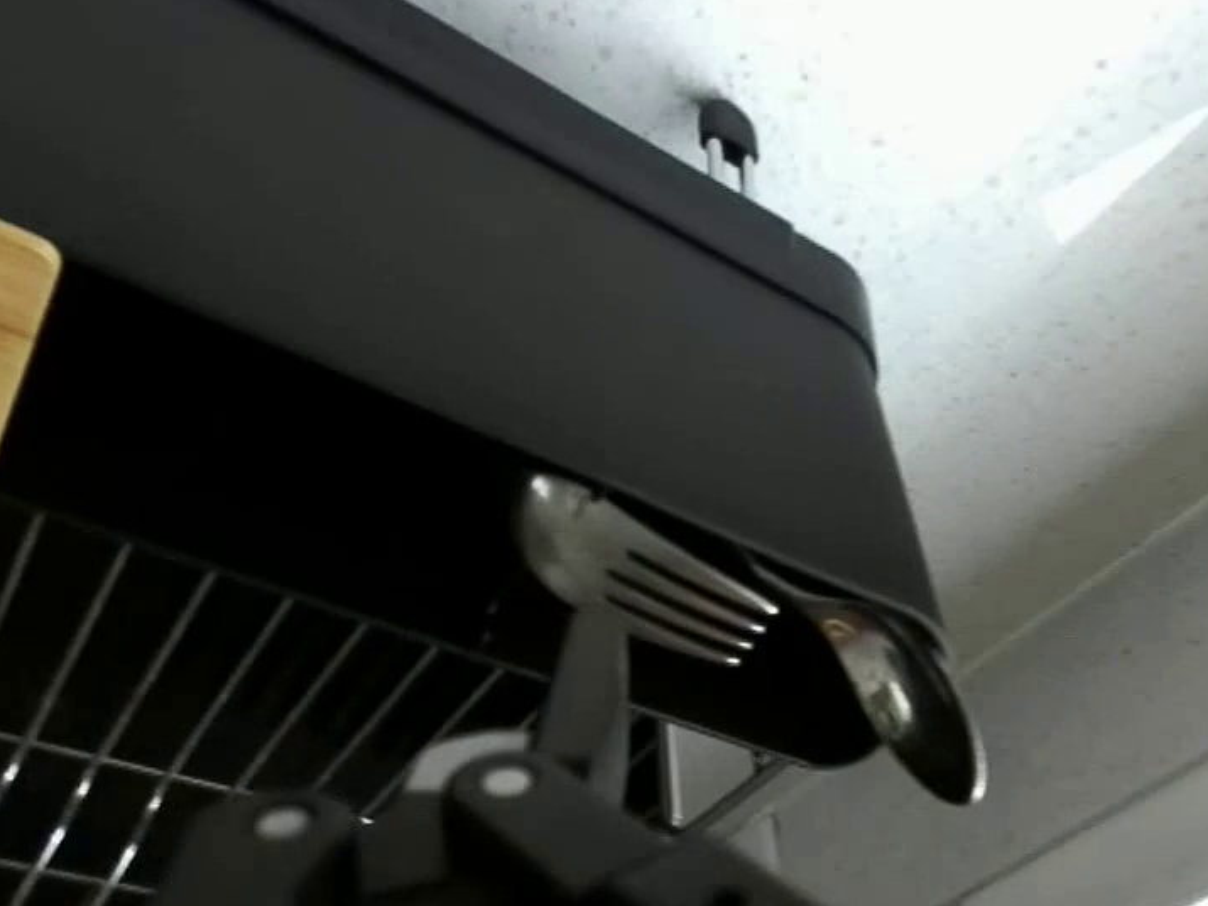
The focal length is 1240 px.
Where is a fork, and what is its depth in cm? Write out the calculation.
Pixel: (663, 587)
Edges: (519, 509), (750, 652)
Size in pixels = √((750 − 519)² + (652 − 509)²) = 272 px
Actual size ≈ 5.5 cm
Distance = focal length × actual size / size in pixels = 1240 × 5.5 / 272 = 25.1 cm
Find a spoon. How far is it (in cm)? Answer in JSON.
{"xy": [901, 697], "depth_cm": 27.5}
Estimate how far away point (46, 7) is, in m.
0.224
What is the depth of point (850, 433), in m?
0.299
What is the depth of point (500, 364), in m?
0.233
